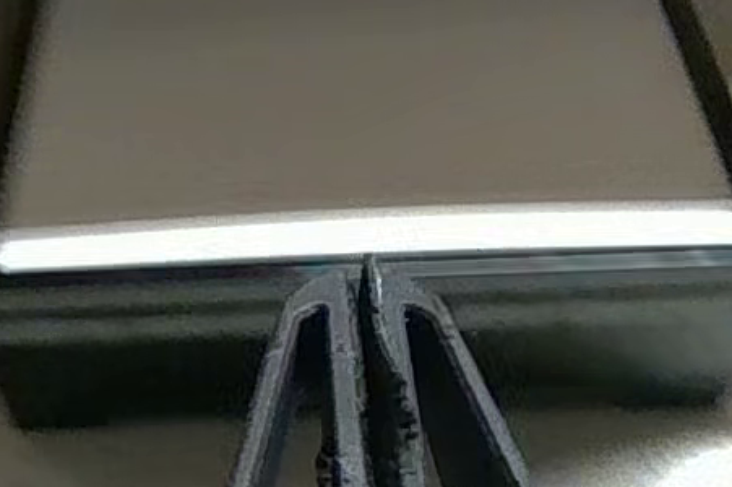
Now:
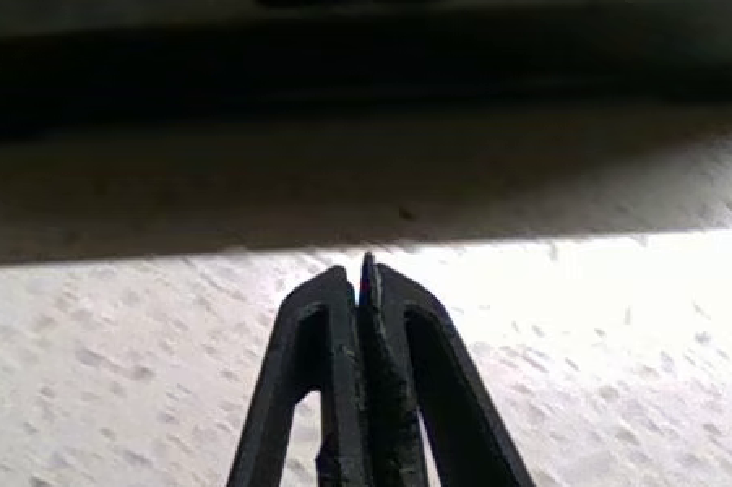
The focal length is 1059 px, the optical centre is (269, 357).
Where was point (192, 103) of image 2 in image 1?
[237, 401]
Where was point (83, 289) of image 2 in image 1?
out of view
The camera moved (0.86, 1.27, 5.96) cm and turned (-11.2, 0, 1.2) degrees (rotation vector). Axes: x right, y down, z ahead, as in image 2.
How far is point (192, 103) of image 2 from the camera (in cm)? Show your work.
Match in image 1: (237, 401)
Lens distortion: small
Corrected for the turn = (237, 401) rotated by (11.2, 0, -1.2) degrees = (235, 193)
Parallax in y = 193 − 103 = 90 px
Pixels from centre = 193 − 357 = -164 px
Depth = (focal length × move down − pixels from centre × move ahead) ÷ parallax = (1059 × 1.27 − (-164) × 5.96) ÷ 90 = (1344.93 − (-977.44)) ÷ 90 = 2322.37 ÷ 90 = 25.8 cm
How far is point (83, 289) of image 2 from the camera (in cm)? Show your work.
Match in image 1: out of view, so can't triangulate
Estimated depth ≈ 24.6 cm
